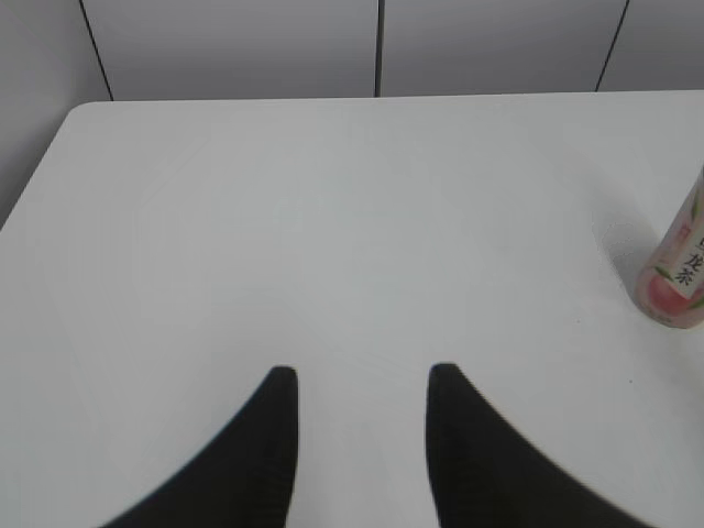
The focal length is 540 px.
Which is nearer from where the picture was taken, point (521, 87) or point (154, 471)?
point (154, 471)

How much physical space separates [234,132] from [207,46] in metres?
0.158

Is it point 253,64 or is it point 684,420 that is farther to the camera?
point 253,64

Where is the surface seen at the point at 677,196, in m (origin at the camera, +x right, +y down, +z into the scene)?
(0.303, -0.046, 0.509)

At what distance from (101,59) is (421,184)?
1.431ft

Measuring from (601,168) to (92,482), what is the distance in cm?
50.3

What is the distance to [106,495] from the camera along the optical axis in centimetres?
31.6

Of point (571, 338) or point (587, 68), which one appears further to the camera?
point (587, 68)

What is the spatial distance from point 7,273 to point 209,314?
174 mm

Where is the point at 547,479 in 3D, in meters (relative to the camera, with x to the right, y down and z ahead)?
(0.027, 0.032, 0.076)

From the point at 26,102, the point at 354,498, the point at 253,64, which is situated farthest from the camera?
the point at 253,64

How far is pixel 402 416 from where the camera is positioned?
13.85 inches

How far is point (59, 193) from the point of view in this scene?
51.1cm

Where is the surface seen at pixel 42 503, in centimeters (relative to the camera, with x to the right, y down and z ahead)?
(-17.8, 14.8, 31.3)

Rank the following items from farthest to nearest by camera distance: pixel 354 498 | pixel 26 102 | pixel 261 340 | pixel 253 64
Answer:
1. pixel 253 64
2. pixel 26 102
3. pixel 261 340
4. pixel 354 498

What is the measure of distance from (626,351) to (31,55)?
610 millimetres

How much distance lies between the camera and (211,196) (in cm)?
50.8

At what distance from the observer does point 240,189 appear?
0.516 meters

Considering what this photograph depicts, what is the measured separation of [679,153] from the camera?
1.829 ft

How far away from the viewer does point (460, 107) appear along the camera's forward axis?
0.622 metres

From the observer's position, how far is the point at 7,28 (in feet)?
1.701

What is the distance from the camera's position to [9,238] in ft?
1.534

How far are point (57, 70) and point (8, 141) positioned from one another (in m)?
0.112
